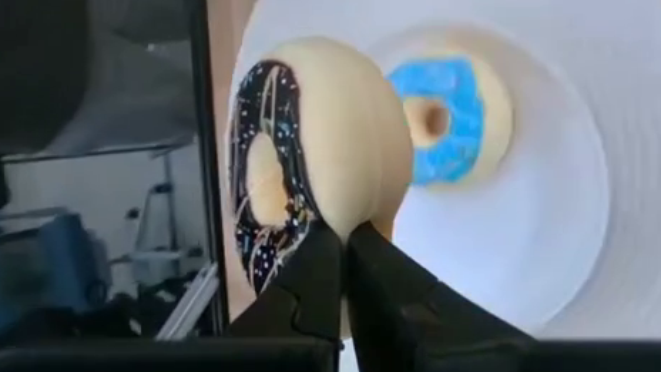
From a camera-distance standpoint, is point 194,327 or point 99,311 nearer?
point 194,327

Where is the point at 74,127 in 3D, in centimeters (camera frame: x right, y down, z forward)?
(-44.8, -10.2, 76.2)

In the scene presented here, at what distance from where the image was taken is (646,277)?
0.785 ft

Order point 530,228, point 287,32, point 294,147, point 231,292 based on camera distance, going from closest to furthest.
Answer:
point 294,147 → point 530,228 → point 287,32 → point 231,292

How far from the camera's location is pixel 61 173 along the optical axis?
6.697 ft

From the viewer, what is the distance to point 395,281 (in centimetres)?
7.4

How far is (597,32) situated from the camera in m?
0.23

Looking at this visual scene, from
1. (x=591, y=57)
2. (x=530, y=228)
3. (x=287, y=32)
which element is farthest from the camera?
(x=287, y=32)

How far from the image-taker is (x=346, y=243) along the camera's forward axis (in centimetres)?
9.4

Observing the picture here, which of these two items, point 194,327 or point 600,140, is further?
point 194,327

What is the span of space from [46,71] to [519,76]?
0.72m

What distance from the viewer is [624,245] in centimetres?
24.2

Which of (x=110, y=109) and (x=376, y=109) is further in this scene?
(x=110, y=109)

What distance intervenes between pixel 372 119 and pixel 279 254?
0.132ft

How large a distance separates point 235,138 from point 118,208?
2.14 metres

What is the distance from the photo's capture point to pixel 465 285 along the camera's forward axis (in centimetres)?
30.0

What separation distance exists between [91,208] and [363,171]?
223.5cm

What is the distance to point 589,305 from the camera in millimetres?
257

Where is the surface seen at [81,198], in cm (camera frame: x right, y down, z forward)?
(-115.5, 6.0, 203.6)

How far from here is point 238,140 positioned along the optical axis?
0.13m

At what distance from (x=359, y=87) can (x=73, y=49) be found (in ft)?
2.53

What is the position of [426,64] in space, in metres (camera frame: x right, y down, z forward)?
(0.053, -0.068, 0.262)

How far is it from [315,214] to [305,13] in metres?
0.29
